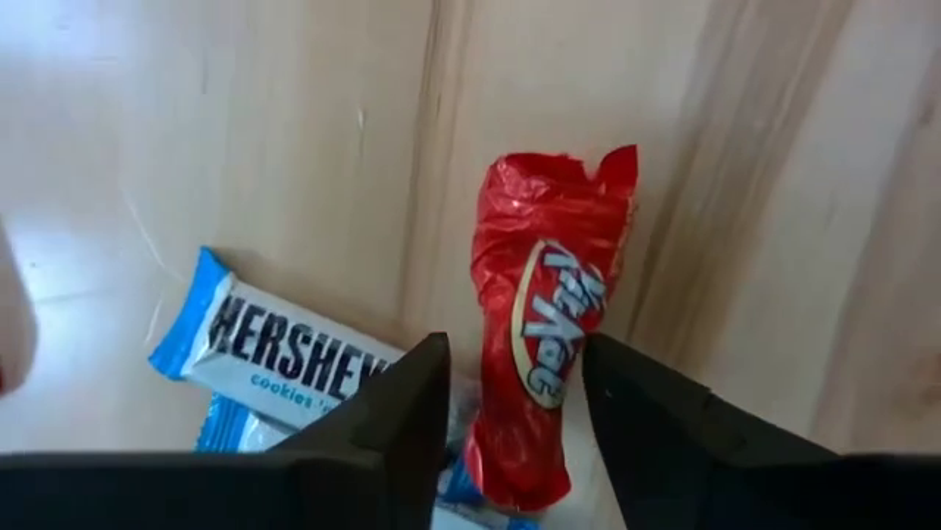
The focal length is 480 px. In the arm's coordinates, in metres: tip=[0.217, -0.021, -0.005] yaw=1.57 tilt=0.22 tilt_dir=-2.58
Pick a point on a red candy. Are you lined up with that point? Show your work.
Red candy: at (553, 212)
Where the gripper would land: (518, 352)
Offset right in the picture ≈ 0.007 m
Offset up in the picture ≈ 0.032 m
Picture right, in the arm's axes = (cos(yaw), sin(yaw)) = (cos(1.57), sin(1.57)) = (0.001, 1.000)
Picture up, in the arm's axes = (-sin(yaw), cos(yaw)) = (-1.000, 0.001)
Move = offset right × picture right + offset up × picture up = 0.007 × (0.001, 1.000) + 0.032 × (-1.000, 0.001) = (-0.032, 0.007) m
Goal = tip + move = (0.217, -0.021) + (-0.032, 0.007) = (0.185, -0.014) m
Distance to move = √((-0.032)² + 0.007²) = 0.033 m
Lined up (within 0.02 m)? 0.033 ≥ 0.02, so no
